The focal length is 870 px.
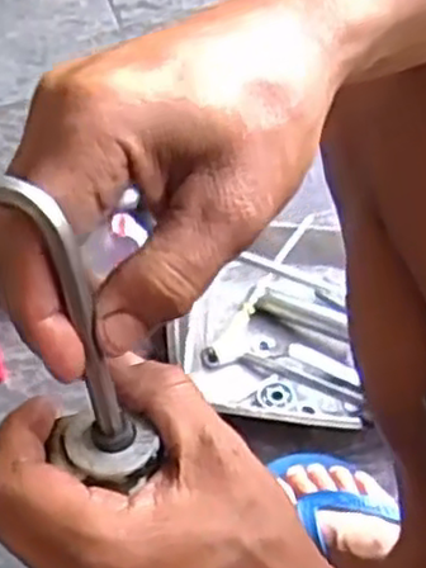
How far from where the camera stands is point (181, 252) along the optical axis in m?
0.265

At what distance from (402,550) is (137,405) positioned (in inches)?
15.00

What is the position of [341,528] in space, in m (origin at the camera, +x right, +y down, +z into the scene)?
(0.103, 0.195, 0.674)

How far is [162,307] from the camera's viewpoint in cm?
26.9

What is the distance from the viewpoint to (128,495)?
294 mm

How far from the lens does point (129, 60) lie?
26.4cm

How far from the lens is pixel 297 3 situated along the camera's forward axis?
29.5cm

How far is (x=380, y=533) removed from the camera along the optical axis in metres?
0.655

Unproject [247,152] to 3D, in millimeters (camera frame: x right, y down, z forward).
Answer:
(10, -38, 269)

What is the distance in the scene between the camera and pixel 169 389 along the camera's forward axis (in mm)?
308

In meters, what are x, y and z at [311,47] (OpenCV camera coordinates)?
(0.031, -0.073, 0.289)

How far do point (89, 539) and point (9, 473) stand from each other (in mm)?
36

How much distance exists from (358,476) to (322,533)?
0.075 meters

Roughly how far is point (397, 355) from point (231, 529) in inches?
9.39

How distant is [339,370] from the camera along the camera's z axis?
847 mm

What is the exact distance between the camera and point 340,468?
0.742m

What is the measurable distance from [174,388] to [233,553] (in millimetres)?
62

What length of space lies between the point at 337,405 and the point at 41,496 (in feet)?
1.821
